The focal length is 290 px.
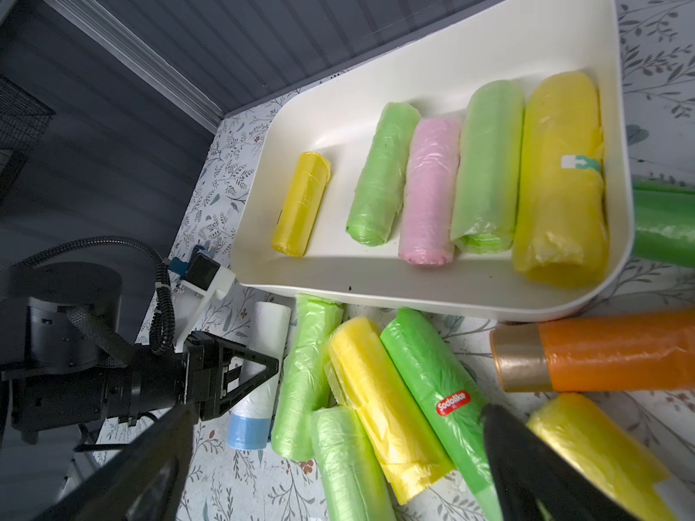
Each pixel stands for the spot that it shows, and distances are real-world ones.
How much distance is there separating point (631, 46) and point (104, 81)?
0.82 metres

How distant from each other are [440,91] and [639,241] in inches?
9.25

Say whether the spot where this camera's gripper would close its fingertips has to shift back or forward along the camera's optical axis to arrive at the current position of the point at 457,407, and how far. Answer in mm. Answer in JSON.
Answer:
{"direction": "forward", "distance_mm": 114}

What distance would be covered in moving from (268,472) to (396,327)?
0.22 metres

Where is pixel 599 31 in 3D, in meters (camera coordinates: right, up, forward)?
(0.191, 0.163, 0.224)

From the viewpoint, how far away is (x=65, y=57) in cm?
52.4

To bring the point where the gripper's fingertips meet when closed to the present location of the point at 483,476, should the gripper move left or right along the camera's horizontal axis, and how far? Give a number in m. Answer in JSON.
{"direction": "right", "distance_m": 0.088}

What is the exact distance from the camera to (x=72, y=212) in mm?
546

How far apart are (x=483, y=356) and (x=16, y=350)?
1.112 feet

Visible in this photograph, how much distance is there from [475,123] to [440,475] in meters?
0.27

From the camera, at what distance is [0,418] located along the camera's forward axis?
0.19 meters

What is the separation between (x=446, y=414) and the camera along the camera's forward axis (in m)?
0.21

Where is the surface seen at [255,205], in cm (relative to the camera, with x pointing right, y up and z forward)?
(-12.3, 6.8, 38.2)

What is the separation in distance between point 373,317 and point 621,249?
20.2 cm

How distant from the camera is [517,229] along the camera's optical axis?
23.2cm

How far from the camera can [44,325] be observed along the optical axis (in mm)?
191

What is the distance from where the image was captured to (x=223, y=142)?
65.9cm

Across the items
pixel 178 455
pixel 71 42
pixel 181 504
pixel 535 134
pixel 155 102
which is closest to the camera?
pixel 178 455

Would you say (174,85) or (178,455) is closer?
(178,455)

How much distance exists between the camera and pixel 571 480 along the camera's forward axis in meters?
0.07

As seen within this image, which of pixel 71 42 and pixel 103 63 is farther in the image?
pixel 103 63

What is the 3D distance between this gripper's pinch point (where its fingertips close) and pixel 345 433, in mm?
169

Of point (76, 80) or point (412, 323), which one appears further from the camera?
point (76, 80)

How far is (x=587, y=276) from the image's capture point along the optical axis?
0.650ft

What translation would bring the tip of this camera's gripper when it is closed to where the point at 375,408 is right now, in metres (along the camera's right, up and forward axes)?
(0.024, -0.060, 0.139)

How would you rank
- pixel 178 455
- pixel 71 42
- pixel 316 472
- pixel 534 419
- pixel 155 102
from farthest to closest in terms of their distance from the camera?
pixel 155 102 > pixel 71 42 > pixel 316 472 > pixel 534 419 > pixel 178 455

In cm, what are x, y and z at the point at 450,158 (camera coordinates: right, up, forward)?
(9.6, 8.9, 27.5)
